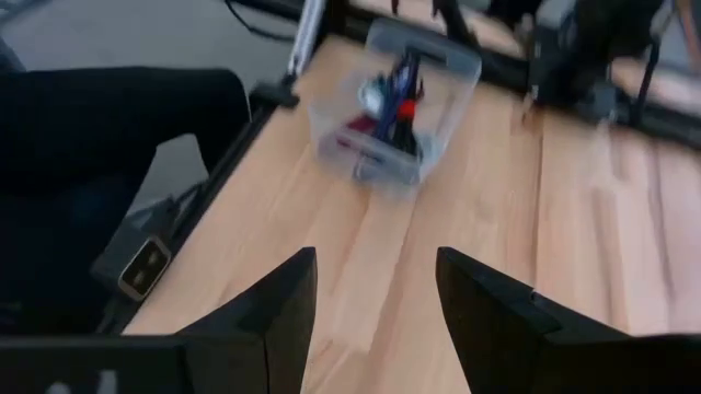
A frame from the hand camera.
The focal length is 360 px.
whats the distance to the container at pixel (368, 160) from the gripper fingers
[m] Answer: 0.288 meters
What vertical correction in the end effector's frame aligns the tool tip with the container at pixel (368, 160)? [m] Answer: 0.042 meters down
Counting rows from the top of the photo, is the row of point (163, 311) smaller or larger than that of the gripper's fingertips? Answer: larger
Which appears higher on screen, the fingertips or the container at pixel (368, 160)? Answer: the container at pixel (368, 160)
